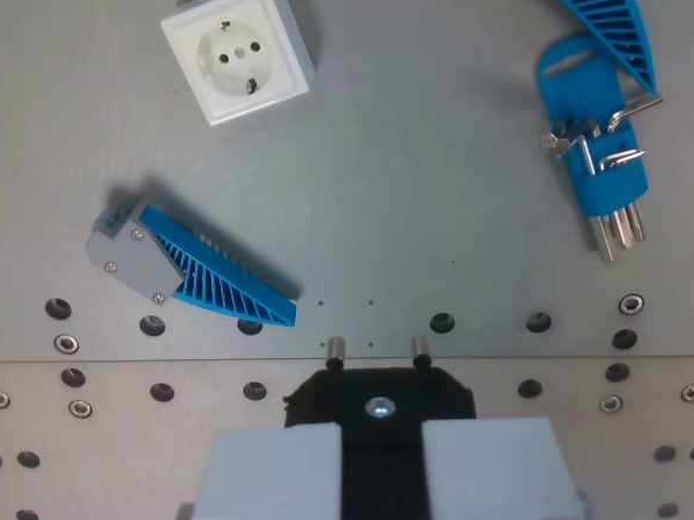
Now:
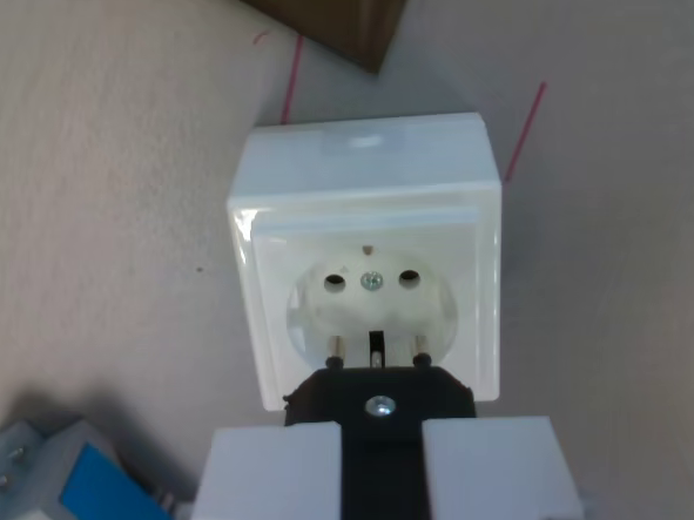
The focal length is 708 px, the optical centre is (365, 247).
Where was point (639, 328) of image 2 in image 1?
[400, 64]
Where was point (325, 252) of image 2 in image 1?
[204, 29]
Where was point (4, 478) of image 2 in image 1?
[110, 219]
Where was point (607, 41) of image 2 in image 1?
out of view
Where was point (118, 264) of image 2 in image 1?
[137, 98]
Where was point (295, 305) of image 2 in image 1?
[203, 64]
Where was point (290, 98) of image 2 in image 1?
out of view
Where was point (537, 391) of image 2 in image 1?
[365, 117]
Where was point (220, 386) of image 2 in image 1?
[205, 158]
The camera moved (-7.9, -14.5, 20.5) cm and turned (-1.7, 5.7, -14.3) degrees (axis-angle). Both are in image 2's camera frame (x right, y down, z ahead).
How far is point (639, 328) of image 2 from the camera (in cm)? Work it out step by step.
Same point in image 1: (400, 64)
Lens distortion: small
Without the rotation = (400, 64) rotated by (1.7, -5.7, 14.3) degrees = (377, 48)
Disparity in y = 48 − 328 = -280 px
Pixels from centre = 48 − 247 = -199 px
Depth = (focal length × move down − pixels from centre × move ahead) / disparity = (708 × (-14.5) − (-199) × 20.5) / (-280) = (-10266 − (-4079.5)) / (-280) = -6186.5 / (-280) = 22.1 cm
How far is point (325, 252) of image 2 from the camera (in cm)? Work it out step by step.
Same point in image 1: (204, 29)
Lens distortion: small
Without the rotation = (204, 29) rotated by (1.7, -5.7, 14.3) degrees = (191, -43)
Disparity in y = -43 − 252 = -295 px
Pixels from centre = -43 − 247 = -290 px
Depth = (focal length × move down − pixels from centre × move ahead) / disparity = (708 × (-14.5) − (-290) × 20.5) / (-295) = (-10266 − (-5945)) / (-295) = -4321 / (-295) = 14.6 cm
